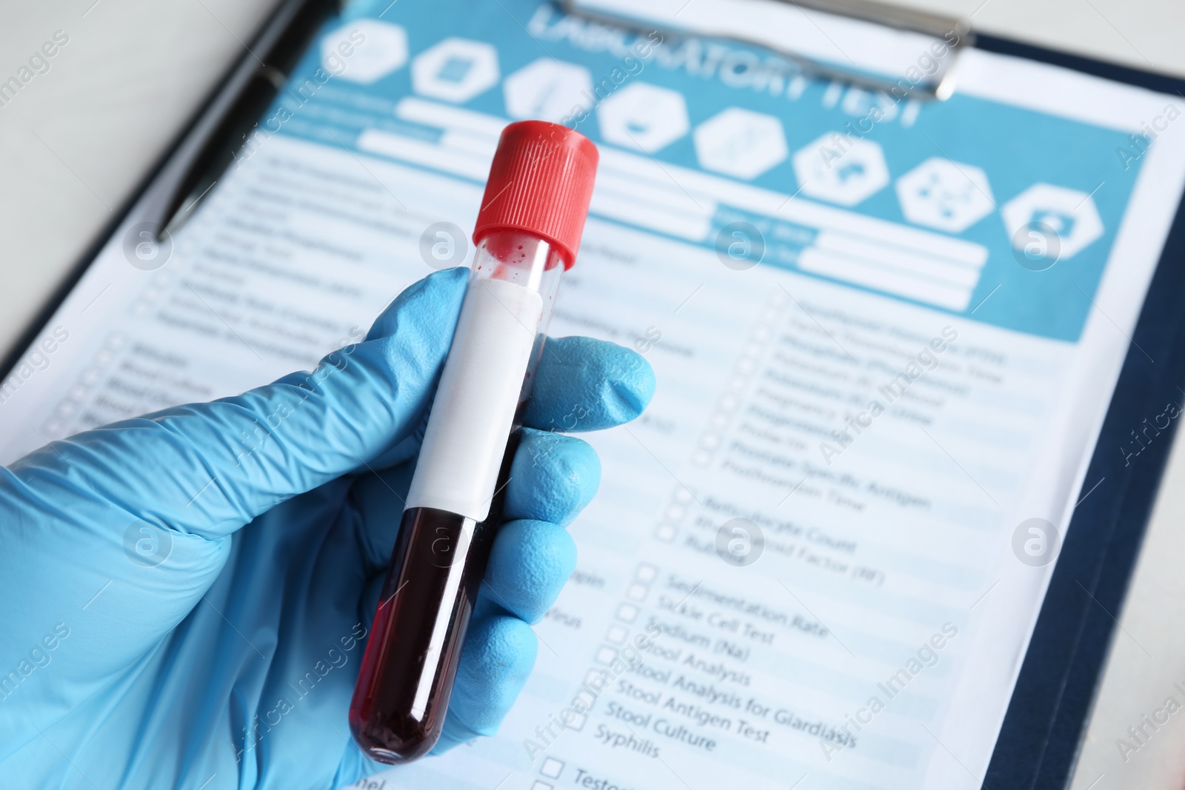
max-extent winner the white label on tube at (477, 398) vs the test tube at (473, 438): The test tube
